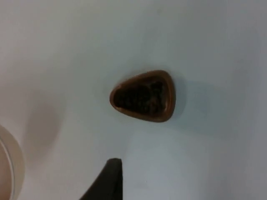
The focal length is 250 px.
Judging from the image, how far is the spot at (34,66) from the cup located at (144,96)? In millimeters, please. Format: JSON Answer: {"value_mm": 186}
What's the length of the vector from the spot at (62,124) to the spot at (101,22)? In millimeters, please. Format: JSON Answer: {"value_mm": 171}
Give me the range from the camera to the spot at (194,168). In millimeters, please. Format: JSON Answer: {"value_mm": 364}
